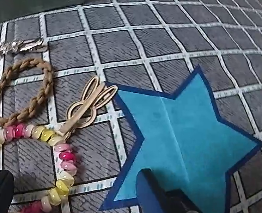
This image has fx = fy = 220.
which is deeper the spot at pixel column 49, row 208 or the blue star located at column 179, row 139 the blue star located at column 179, row 139
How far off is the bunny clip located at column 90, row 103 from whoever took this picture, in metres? 0.144 meters
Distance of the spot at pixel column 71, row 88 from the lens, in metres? 0.151 meters
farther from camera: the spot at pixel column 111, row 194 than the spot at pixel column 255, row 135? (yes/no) no
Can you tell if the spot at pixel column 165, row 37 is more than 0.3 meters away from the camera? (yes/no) no
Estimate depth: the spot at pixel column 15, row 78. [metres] 0.147 meters
